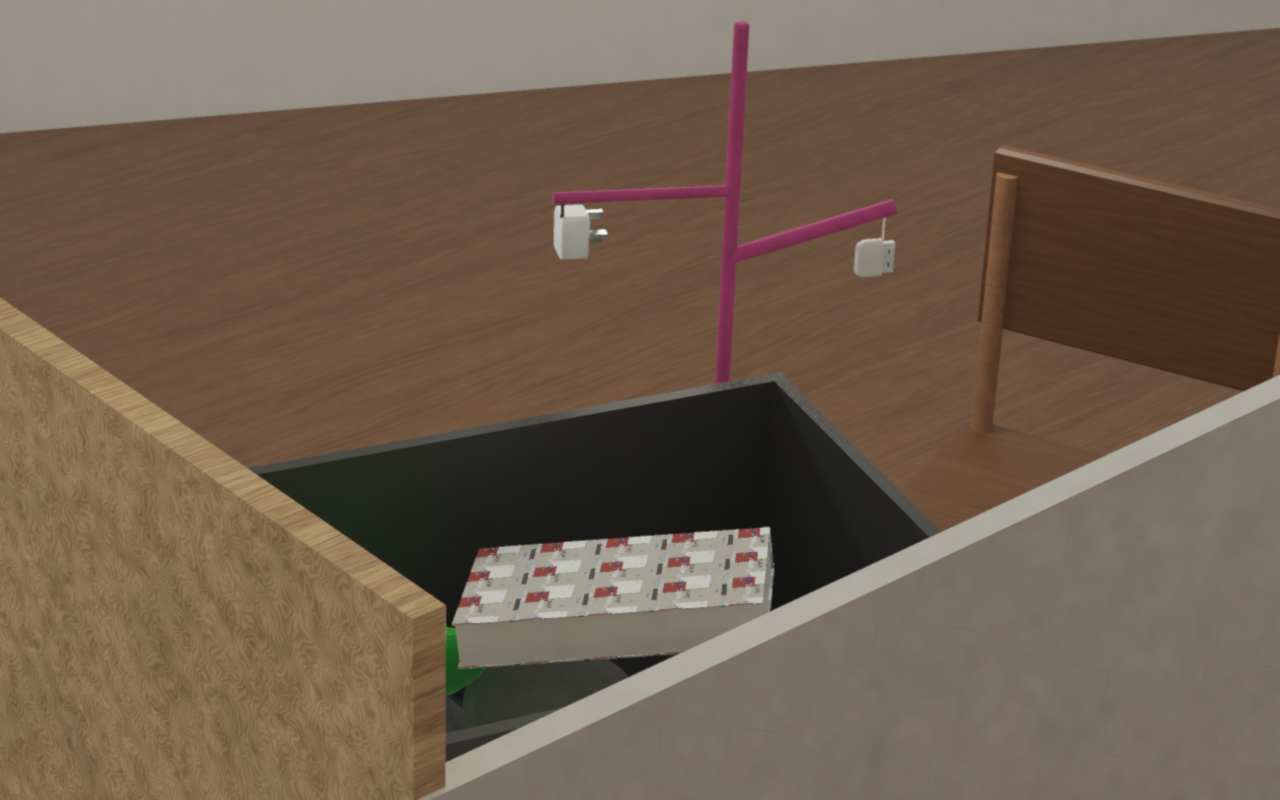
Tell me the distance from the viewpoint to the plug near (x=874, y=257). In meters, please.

Roughly 2.46 meters.

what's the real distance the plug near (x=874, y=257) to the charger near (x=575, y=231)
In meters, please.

Roughly 0.27 meters.

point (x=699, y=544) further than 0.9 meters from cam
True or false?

True.

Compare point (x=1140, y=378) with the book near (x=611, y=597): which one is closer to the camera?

The book near (x=611, y=597).

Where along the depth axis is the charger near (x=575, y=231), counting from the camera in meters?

Roughly 2.37 meters.

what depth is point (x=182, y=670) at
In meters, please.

Roughly 1.57 meters.

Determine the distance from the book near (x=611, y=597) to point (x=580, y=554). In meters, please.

Roughly 0.10 meters.

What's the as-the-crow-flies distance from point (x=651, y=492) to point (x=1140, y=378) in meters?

Roughly 2.60 meters.

